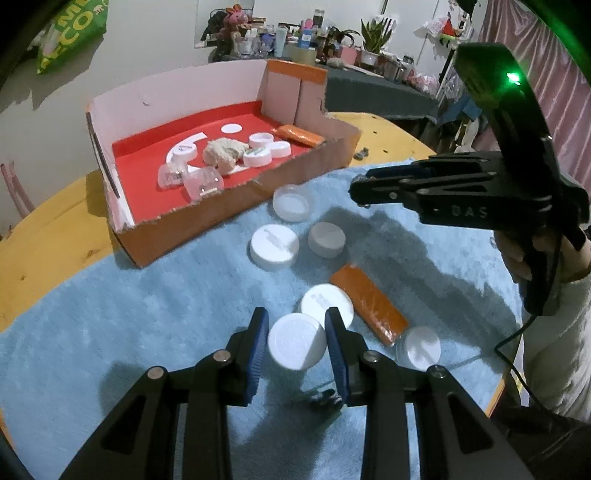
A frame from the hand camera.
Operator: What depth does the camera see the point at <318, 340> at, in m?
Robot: 0.107 meters.
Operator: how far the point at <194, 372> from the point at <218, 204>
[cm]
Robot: 12.6 centimeters.
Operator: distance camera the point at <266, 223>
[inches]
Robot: 7.8 inches.
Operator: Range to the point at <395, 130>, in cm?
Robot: 43.4 centimeters.
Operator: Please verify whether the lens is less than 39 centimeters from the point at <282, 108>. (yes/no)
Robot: Yes.
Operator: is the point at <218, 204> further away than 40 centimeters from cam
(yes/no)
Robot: No.
